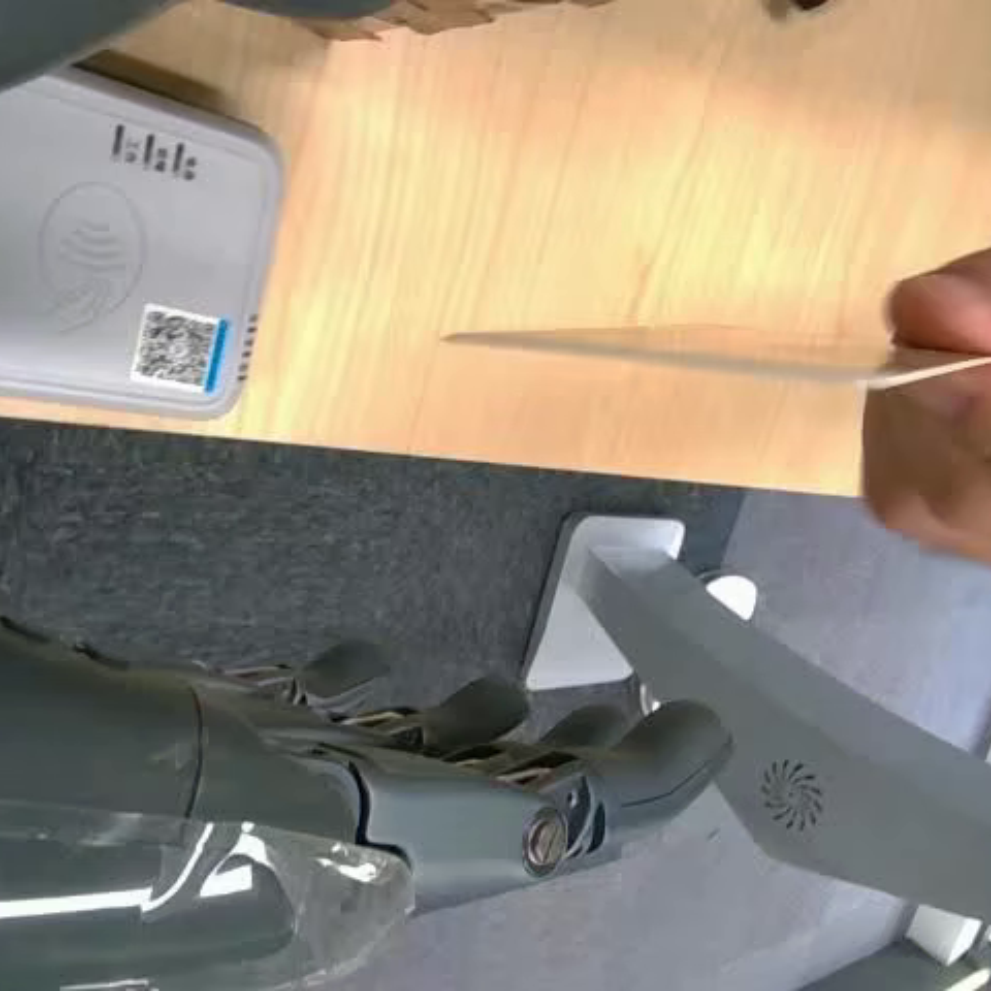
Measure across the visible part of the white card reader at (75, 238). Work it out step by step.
Physical span ≈ 8.4 cm
Endpoints: (54, 400), (97, 75)
Apparent span = sqrt((97 - 54)^2 + (400 - 75)^2) = 328 px
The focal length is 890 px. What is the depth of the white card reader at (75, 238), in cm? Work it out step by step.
Distance = focal length * physical span / apparent span = 890 * 8.4 / 328 = 22.8 cm
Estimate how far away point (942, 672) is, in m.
2.323
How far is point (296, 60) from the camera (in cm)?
27.4
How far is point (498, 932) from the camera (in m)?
1.666
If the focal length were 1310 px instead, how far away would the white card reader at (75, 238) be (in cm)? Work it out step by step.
Distance = focal length * physical span / apparent span = 1310 * 8.4 / 328 = 33.5 cm
